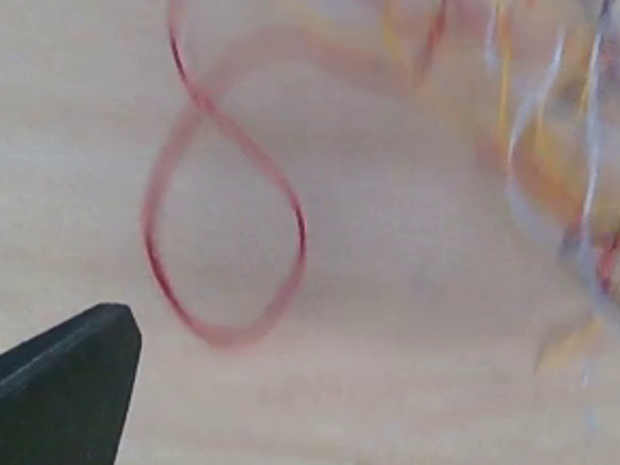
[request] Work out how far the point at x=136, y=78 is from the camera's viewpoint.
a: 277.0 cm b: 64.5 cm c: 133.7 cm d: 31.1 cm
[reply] d
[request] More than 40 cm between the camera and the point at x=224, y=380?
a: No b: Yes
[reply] a
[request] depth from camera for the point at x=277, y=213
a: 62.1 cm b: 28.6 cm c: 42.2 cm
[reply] b
